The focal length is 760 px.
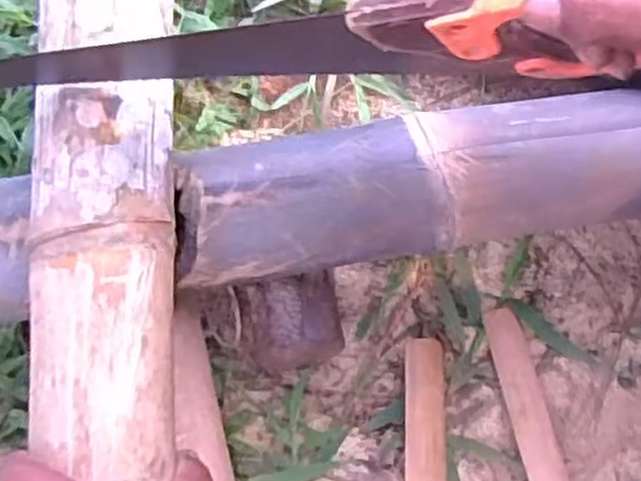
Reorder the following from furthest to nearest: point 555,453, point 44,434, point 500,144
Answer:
point 555,453 > point 500,144 > point 44,434

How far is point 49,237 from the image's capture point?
1.515ft

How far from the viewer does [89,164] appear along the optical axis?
462 mm

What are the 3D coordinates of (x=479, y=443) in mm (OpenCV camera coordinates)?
(122, 152, 581)

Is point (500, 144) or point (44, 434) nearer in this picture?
point (44, 434)

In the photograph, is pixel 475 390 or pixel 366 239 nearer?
pixel 366 239

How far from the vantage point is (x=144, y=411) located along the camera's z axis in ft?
1.493

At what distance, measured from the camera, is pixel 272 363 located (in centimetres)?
60.4

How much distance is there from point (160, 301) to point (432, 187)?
0.182 metres

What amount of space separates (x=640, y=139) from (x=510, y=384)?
0.212 m

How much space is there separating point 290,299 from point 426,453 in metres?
0.150

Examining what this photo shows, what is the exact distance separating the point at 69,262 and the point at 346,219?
0.541 ft

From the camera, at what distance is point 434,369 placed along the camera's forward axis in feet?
1.923

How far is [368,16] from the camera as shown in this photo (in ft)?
1.149

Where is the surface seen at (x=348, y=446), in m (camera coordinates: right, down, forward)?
(0.025, 0.156, 0.604)

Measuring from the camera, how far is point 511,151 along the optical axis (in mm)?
503

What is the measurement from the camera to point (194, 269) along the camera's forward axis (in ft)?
1.708

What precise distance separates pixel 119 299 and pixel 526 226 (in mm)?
263

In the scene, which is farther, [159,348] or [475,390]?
[475,390]

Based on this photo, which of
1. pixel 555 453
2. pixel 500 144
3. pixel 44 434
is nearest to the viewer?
pixel 44 434

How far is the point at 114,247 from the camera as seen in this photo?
46.0 centimetres

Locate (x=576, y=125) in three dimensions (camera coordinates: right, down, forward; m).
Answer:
(0.177, -0.079, 0.503)
